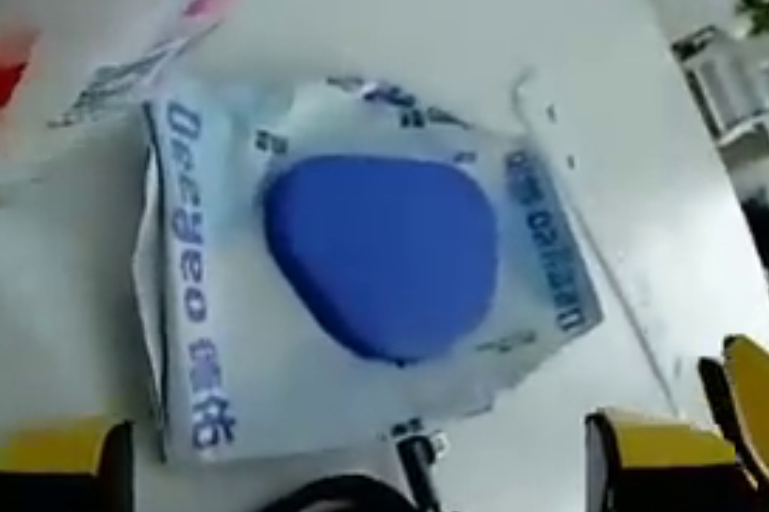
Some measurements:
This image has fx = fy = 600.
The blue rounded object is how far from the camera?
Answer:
Around 20.2 cm.
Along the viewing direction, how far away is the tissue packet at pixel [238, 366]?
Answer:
About 15.5 cm from the camera.
